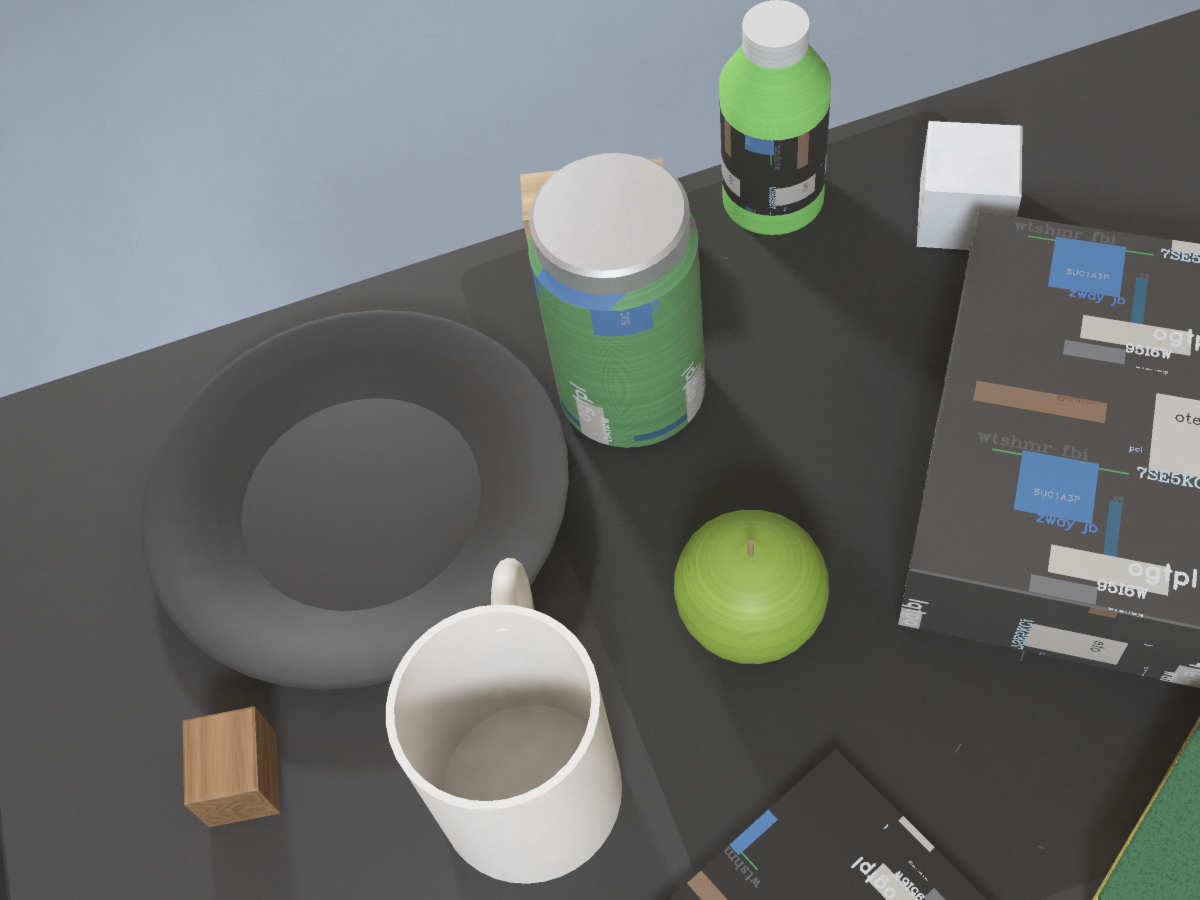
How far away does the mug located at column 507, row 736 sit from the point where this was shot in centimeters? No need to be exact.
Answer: 61 cm
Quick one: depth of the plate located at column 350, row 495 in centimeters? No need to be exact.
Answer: 68 cm
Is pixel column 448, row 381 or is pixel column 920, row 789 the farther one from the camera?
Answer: Pixel column 448, row 381
